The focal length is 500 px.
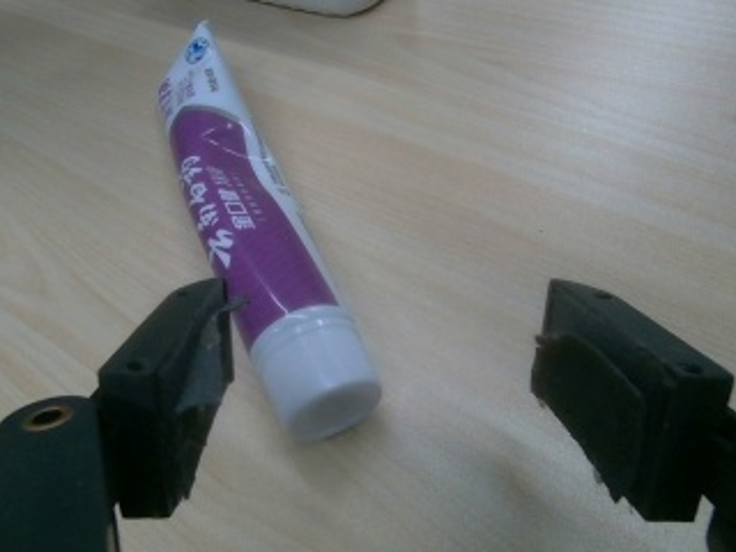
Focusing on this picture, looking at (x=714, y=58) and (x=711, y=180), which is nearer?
(x=711, y=180)

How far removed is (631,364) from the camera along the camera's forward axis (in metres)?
0.073

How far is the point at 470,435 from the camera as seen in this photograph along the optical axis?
135mm

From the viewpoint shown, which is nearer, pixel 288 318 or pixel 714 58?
pixel 288 318

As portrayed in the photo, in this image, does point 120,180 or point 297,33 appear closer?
point 120,180

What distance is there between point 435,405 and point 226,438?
0.060m

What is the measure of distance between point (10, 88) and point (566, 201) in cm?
29.3

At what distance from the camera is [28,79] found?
26.9cm

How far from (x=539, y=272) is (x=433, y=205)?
44mm

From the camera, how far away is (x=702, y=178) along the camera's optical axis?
17.6 centimetres

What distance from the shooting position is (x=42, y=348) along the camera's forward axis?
0.539 ft

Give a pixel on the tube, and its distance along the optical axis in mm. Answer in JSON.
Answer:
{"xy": [238, 217], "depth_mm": 149}

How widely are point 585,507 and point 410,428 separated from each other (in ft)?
0.149

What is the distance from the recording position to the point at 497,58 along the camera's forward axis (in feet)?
0.746

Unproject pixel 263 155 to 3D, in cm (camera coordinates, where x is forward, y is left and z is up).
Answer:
(18.5, 3.9, 4.5)

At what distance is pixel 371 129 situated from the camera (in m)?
0.210

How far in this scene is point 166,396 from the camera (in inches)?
2.54

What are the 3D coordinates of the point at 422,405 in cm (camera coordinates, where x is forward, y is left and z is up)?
(14.1, -1.5, -3.6)
